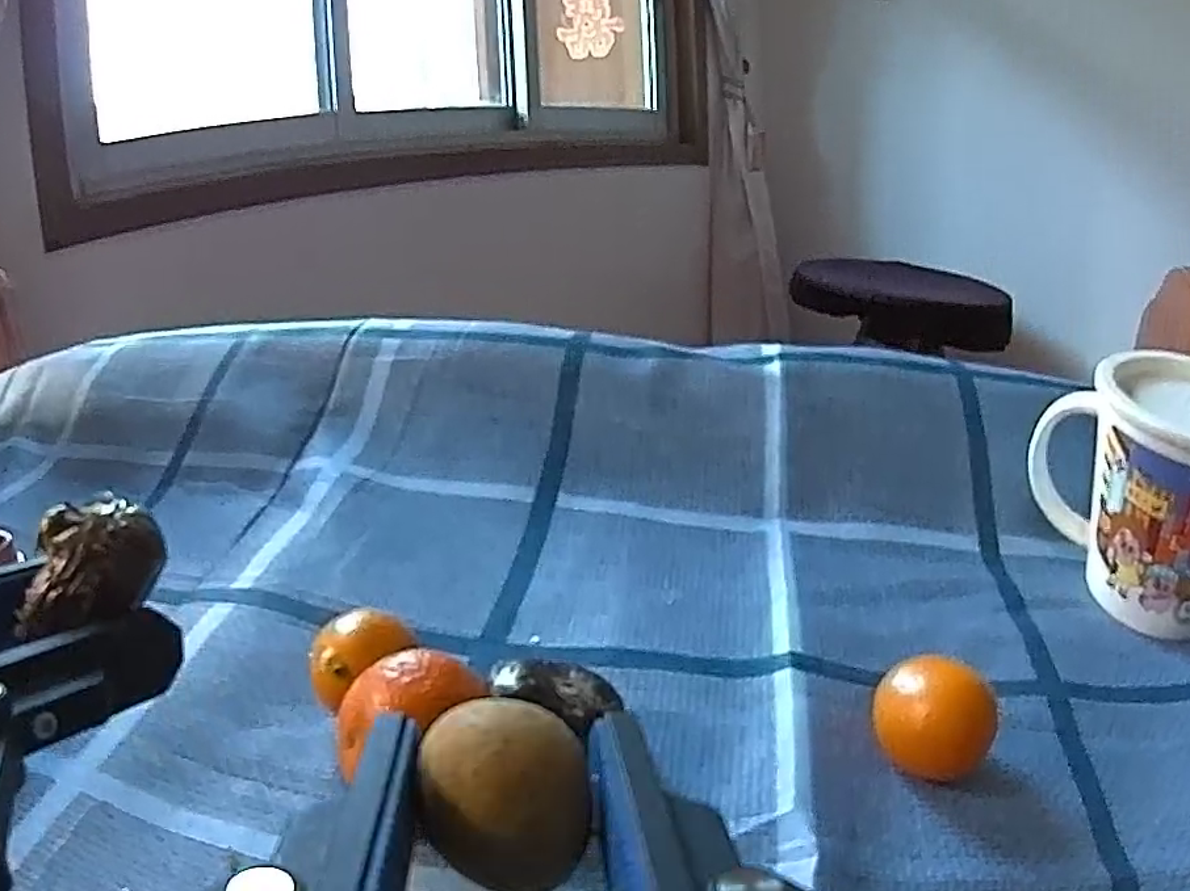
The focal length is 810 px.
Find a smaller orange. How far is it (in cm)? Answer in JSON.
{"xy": [423, 680], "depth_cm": 19.9}
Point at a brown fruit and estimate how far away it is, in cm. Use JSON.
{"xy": [503, 769], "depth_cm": 10.4}
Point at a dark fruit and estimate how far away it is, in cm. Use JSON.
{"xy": [561, 686], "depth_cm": 22.1}
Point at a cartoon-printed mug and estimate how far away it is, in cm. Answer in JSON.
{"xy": [1189, 532], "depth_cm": 22.1}
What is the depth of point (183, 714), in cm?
24.8
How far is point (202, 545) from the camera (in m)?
0.359
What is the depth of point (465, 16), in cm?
159.9
